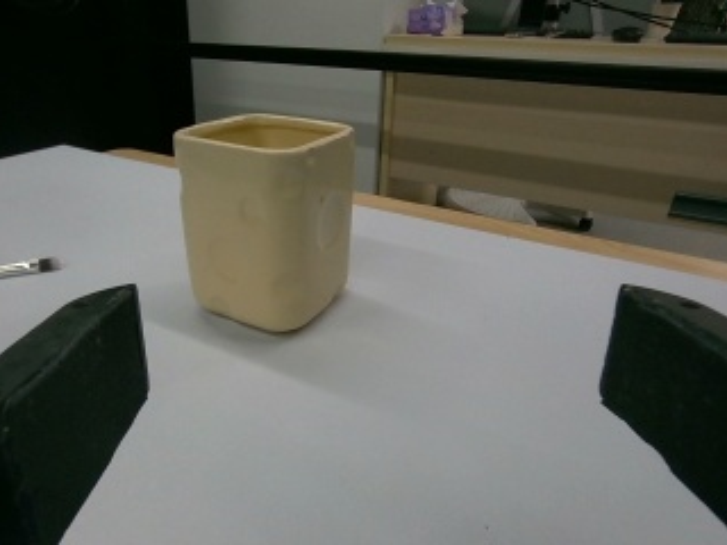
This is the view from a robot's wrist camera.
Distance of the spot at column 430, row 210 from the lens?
534 millimeters.
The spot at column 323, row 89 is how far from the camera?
1555 millimeters.
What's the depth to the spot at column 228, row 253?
262 millimeters.
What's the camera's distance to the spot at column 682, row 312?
72 millimeters.
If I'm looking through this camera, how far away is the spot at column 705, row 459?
69 millimeters.
